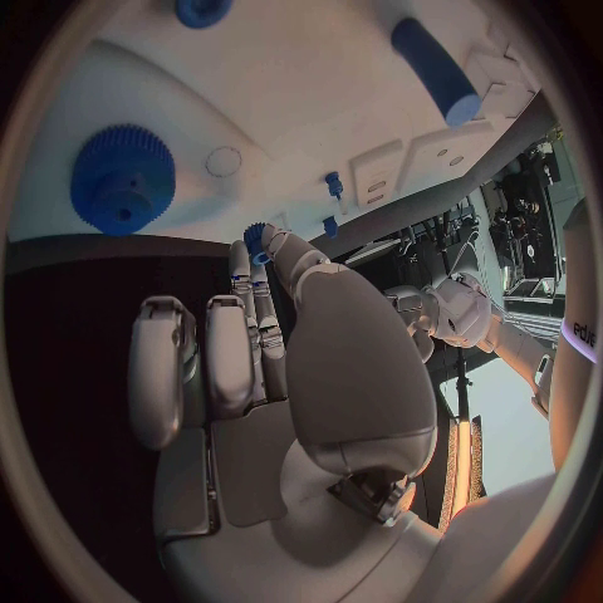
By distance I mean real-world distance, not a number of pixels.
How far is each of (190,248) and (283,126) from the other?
16.0 cm

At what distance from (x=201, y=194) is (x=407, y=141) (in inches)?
7.22

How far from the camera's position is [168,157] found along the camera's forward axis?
0.062 meters

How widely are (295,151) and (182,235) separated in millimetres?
123

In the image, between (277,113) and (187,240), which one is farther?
(187,240)

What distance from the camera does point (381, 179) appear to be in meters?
0.159

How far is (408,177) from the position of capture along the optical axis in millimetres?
168

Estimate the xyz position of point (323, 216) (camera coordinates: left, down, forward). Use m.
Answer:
(-0.040, -0.101, 0.241)

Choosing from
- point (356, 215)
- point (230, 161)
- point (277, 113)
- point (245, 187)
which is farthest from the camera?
point (356, 215)

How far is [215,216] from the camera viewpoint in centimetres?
14.0

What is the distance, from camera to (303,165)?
12.1 centimetres

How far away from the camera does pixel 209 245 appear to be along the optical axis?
0.636 ft

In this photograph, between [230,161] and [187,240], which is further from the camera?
[187,240]

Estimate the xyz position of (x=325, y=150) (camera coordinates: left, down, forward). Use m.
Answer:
(-0.022, -0.093, 0.110)

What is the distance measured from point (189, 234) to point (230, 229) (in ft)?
0.151

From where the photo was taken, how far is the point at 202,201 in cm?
11.4

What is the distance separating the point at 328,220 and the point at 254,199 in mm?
140

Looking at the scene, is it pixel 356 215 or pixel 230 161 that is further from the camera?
pixel 356 215

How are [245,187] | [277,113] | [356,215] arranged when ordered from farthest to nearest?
[356,215] → [245,187] → [277,113]

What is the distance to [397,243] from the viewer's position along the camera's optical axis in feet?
4.427

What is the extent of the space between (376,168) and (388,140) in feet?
0.098

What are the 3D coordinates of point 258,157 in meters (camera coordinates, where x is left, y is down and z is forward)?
(0.026, -0.078, 0.098)

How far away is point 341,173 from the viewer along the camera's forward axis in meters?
0.147
